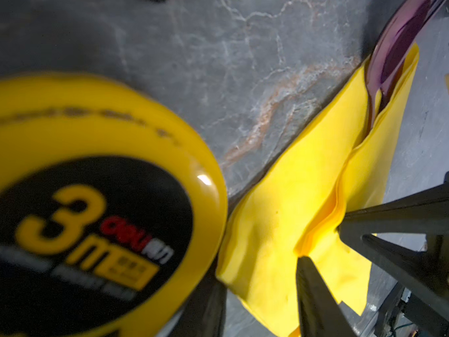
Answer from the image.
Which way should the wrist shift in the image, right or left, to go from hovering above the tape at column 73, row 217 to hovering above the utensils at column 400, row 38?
right

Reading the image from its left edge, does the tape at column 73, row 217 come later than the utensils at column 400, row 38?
no

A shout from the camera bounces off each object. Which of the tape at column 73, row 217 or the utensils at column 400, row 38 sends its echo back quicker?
the tape

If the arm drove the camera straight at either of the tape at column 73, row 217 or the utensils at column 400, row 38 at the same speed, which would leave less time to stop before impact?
the tape

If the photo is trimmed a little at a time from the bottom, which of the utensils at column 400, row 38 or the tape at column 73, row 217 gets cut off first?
the tape

